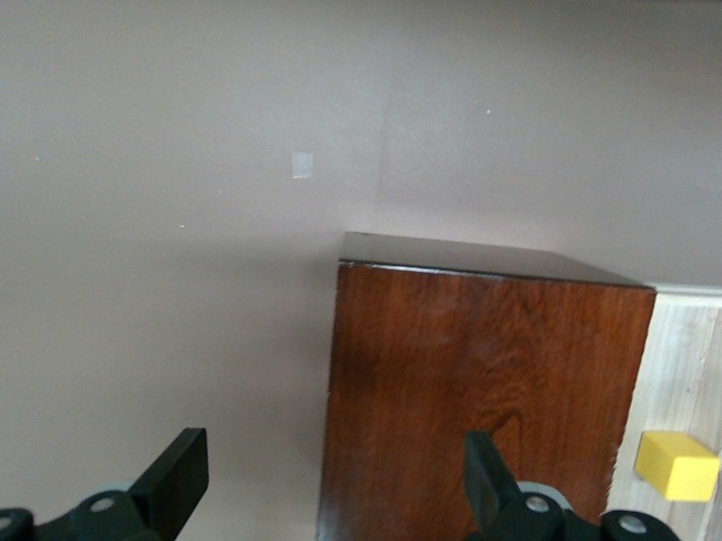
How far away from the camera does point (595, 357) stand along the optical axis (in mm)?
355

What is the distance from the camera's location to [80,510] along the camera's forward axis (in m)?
0.10

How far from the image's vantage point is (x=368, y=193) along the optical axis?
0.53 metres

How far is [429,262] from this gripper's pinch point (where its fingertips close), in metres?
0.22

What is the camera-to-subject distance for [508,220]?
53.9 cm

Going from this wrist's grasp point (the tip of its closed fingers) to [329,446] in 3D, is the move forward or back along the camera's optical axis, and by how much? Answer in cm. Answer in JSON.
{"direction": "forward", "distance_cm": 20.1}

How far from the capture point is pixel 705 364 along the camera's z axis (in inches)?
18.29

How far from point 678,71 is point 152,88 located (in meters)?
0.61

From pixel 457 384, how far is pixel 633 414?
255mm

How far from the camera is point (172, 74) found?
49.7cm

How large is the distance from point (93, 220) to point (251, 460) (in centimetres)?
37.2

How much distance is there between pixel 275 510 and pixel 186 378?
0.23 m

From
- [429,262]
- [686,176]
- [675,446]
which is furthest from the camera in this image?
[686,176]

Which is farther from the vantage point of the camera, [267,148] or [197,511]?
[197,511]

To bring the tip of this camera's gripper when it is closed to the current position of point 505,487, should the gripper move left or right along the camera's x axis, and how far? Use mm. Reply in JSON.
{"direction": "right", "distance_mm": 47}

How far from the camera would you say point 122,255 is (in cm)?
53.8

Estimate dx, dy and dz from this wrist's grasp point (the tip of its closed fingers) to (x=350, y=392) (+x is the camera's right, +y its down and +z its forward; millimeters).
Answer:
(-1, 33, 192)

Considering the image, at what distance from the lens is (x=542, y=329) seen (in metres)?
0.35

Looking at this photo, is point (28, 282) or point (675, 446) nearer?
point (675, 446)

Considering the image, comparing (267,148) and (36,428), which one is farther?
(36,428)

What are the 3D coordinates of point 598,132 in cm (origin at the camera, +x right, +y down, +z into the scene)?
(28.1, -17.2, 52.1)

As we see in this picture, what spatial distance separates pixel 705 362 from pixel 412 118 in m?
0.42

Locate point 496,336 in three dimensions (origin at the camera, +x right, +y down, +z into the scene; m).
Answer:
(0.106, 0.049, 0.349)

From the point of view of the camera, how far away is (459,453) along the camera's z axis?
1.213 ft

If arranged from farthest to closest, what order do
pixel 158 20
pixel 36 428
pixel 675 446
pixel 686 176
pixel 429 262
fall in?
1. pixel 36 428
2. pixel 686 176
3. pixel 158 20
4. pixel 675 446
5. pixel 429 262

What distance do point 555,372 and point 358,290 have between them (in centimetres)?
17.6

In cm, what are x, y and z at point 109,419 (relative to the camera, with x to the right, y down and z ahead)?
(-34.1, 19.4, 58.1)
